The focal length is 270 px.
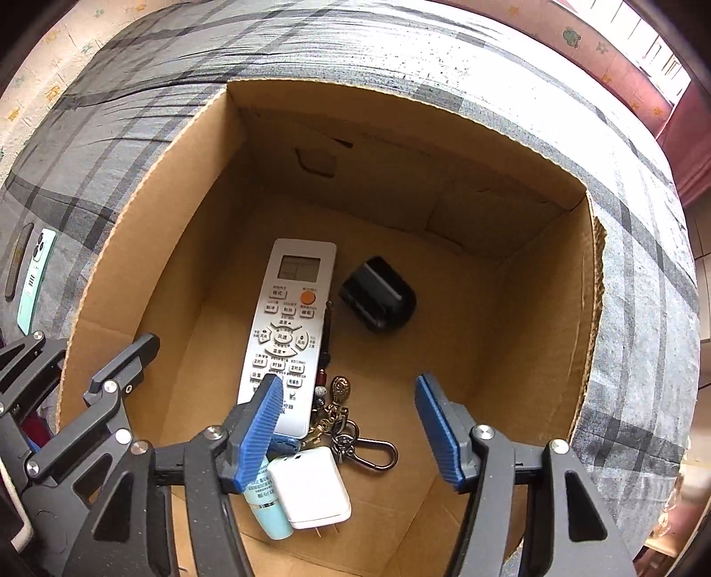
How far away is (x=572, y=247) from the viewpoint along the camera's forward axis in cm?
10.1

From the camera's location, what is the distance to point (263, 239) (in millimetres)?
199

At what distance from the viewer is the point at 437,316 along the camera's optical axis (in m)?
0.186

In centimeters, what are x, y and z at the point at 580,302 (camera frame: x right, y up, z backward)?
(9.9, 0.2, -8.7)

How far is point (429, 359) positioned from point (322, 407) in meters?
0.079

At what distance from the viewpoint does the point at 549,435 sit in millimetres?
78

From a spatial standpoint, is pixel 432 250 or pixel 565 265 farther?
pixel 432 250

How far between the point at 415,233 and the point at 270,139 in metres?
0.125

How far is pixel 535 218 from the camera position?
0.422 ft

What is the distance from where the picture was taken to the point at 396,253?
0.196m

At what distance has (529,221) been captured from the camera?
133 mm

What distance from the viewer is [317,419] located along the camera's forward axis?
16.5 centimetres

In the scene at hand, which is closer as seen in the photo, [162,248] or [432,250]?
[162,248]

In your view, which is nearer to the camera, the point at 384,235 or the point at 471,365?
the point at 471,365

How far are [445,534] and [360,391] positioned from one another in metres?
0.110

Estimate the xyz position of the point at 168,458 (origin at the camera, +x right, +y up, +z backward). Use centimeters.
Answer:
(-5.7, -4.7, -6.1)

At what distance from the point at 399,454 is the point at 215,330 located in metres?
0.159

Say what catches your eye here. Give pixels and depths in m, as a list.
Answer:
- white charger plug [310, 488]: 0.138 m
- pale teal tube [269, 506]: 0.136 m
- small dark blue case [378, 294]: 0.164 m
- carabiner [355, 439]: 0.164 m
- white remote control [289, 328]: 0.168 m
